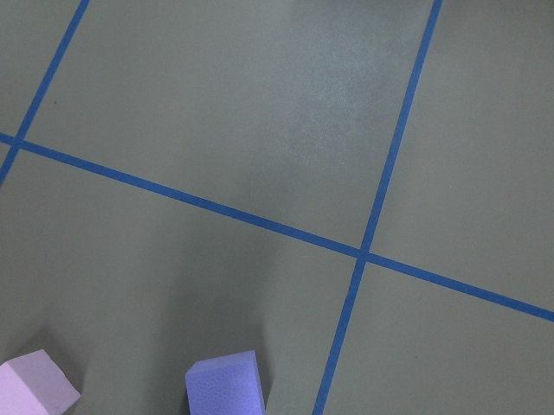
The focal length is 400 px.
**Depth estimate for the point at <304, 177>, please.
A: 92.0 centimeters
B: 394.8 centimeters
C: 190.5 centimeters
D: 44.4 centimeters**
D

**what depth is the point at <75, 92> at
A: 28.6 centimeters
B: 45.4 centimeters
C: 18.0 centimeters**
B

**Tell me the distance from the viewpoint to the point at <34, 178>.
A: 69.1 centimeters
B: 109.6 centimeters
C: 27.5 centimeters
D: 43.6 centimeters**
D

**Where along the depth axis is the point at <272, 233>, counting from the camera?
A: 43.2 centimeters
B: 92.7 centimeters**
A

